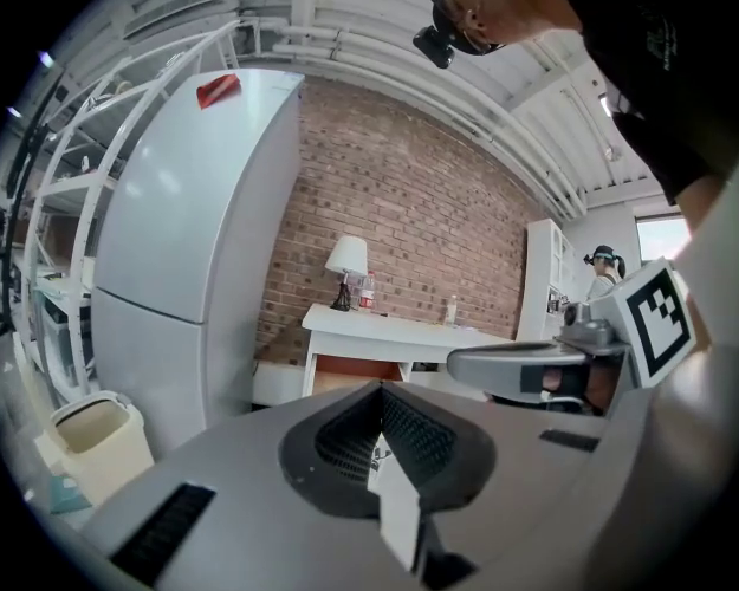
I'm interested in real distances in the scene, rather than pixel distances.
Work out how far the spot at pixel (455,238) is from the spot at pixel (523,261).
96.8 cm
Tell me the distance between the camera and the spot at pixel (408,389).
9.5 cm
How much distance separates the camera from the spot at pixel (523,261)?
147.4 cm
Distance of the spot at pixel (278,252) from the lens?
91.3 cm
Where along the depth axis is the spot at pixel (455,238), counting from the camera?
121.8 cm
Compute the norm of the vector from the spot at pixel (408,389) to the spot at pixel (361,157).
132.4 cm
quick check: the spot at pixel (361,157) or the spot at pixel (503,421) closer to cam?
the spot at pixel (503,421)
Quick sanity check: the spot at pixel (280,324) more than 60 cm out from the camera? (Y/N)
Y
